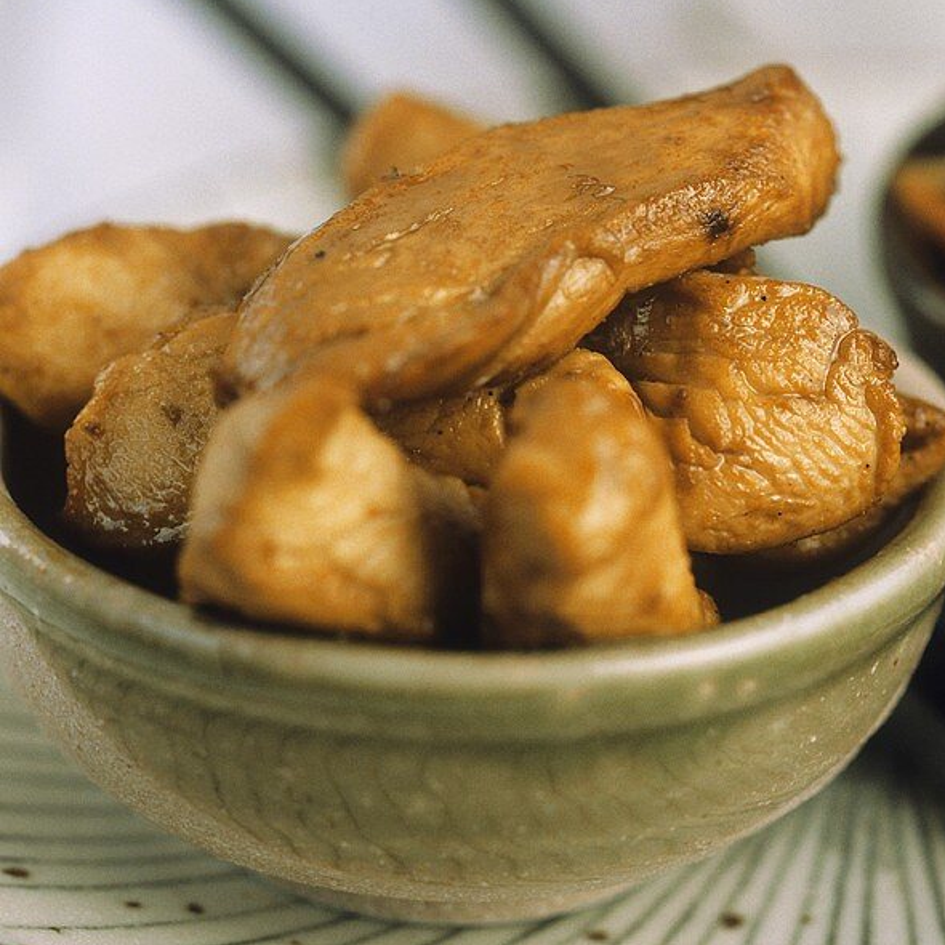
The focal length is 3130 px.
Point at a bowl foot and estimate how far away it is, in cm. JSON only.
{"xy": [457, 902], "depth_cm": 29.3}
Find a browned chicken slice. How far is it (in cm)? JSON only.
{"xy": [538, 237], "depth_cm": 27.5}
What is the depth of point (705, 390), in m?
0.281
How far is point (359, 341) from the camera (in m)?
0.266
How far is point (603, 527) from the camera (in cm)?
25.8
